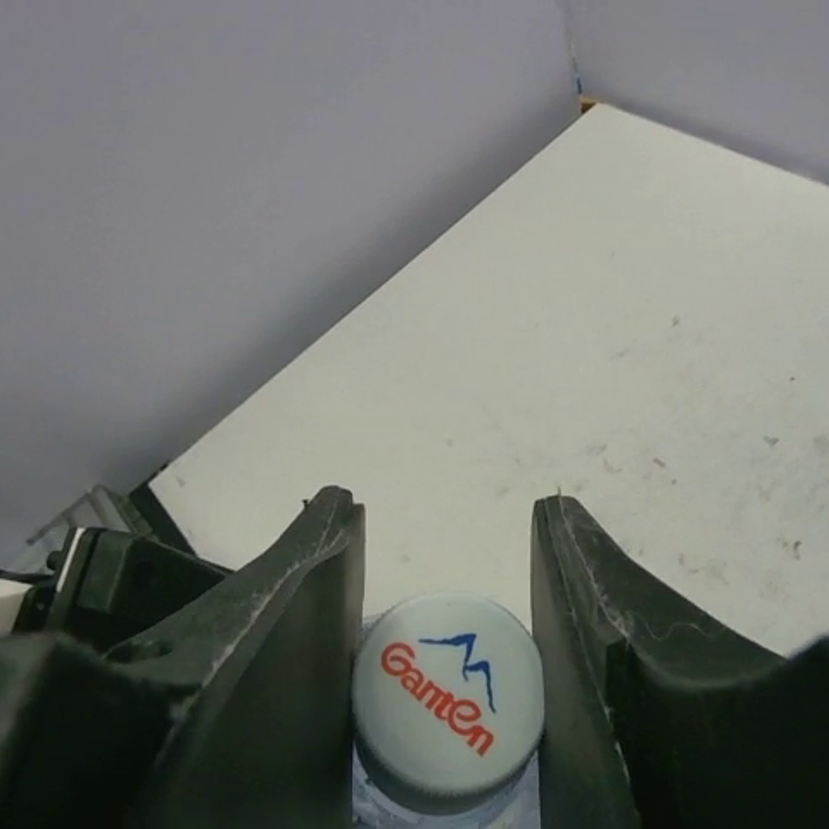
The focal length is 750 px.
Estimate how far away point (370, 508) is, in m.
0.694
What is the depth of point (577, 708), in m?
0.097
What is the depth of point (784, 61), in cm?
70.2
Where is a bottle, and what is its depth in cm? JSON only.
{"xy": [439, 738], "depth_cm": 10.3}
